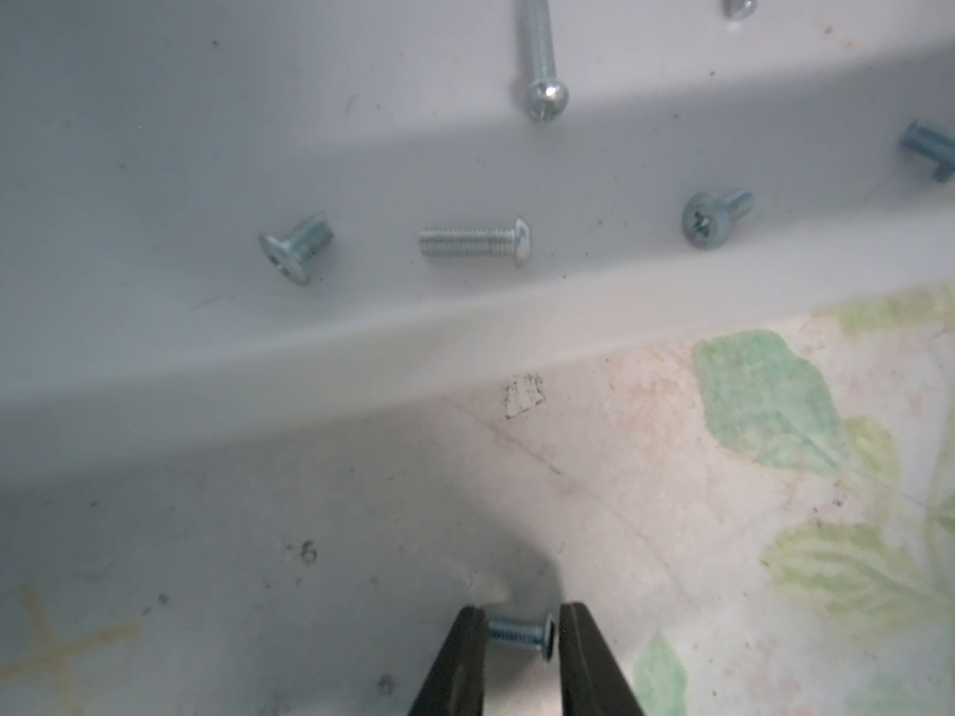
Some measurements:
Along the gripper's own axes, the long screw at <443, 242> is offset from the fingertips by 0.018 m to the left, 0.073 m up and 0.029 m forward.
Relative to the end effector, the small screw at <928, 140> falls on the right.
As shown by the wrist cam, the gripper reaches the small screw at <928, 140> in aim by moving up.
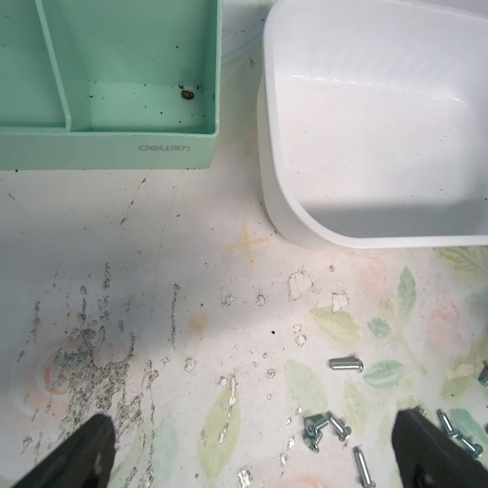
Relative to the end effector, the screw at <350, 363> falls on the right.
